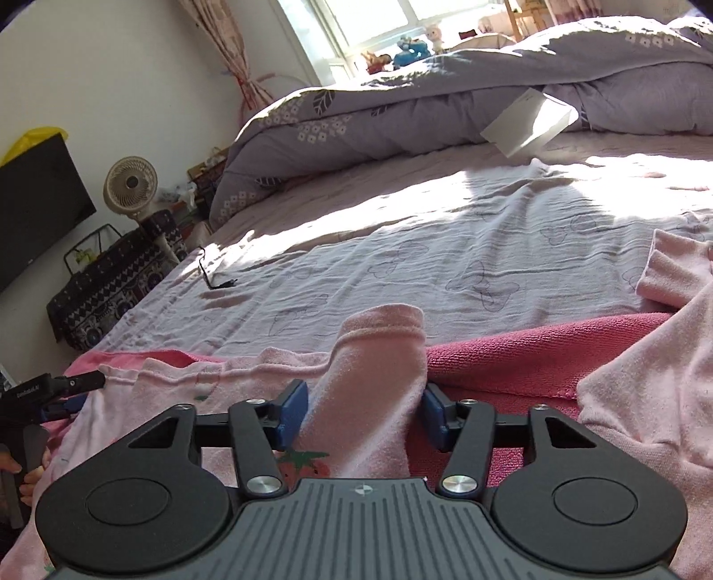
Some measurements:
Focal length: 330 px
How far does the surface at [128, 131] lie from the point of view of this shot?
1.388m.
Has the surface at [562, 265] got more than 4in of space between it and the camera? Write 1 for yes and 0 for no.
1
